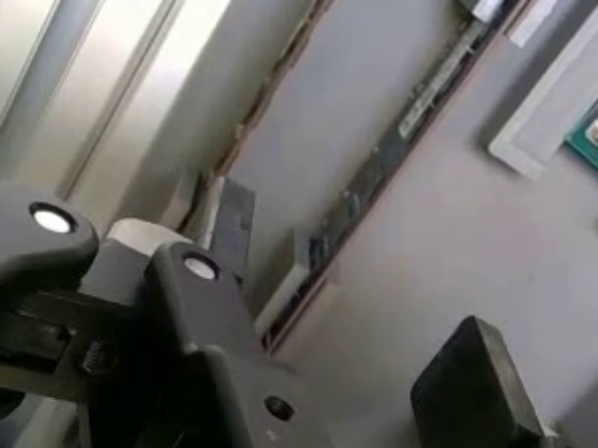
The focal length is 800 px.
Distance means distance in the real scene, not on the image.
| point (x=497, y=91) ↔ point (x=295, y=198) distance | 6.1 centimetres. |
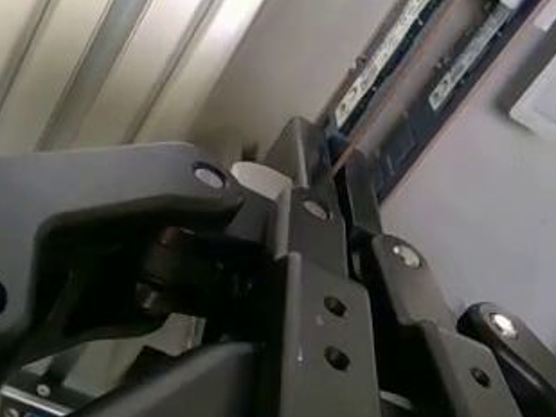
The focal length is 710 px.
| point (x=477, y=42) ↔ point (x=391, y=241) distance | 7.7 centimetres. |
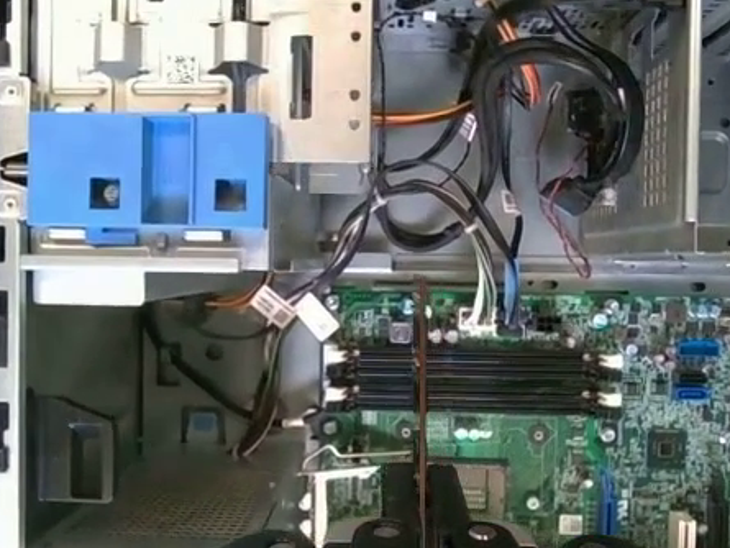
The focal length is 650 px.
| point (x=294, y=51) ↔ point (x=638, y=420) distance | 27.5 centimetres. |
